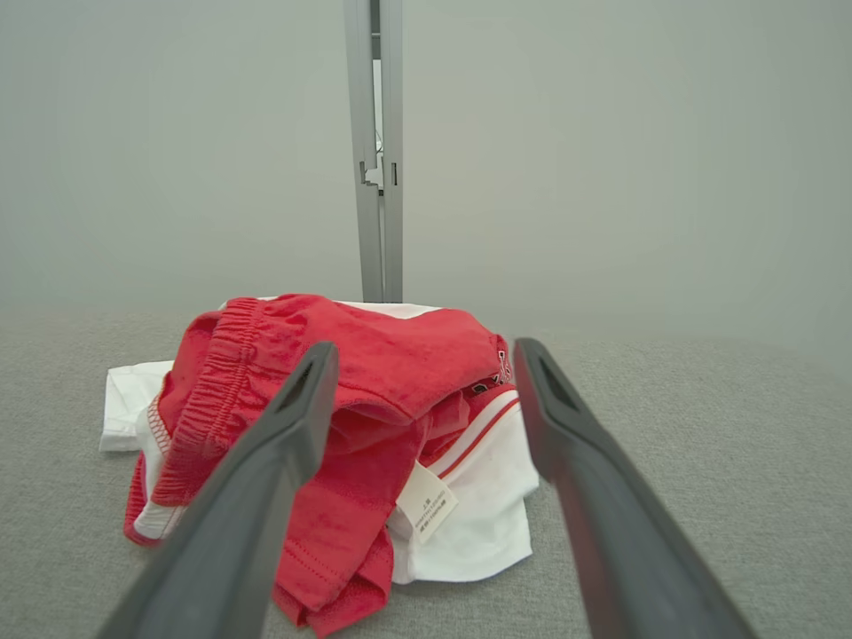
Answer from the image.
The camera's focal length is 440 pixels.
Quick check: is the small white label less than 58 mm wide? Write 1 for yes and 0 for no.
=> 1
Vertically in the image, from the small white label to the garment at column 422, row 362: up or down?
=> up
